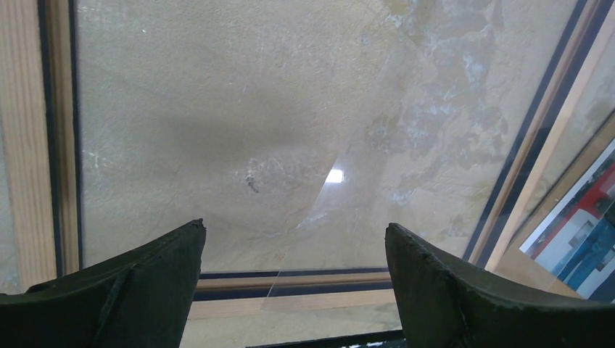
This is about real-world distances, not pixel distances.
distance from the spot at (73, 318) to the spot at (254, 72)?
134 millimeters.
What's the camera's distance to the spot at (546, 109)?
239 millimeters.
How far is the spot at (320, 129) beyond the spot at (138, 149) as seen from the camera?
29 millimeters.
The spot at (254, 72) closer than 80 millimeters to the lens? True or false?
False.
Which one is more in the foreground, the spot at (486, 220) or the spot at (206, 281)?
The spot at (206, 281).
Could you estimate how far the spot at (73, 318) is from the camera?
64 millimeters.
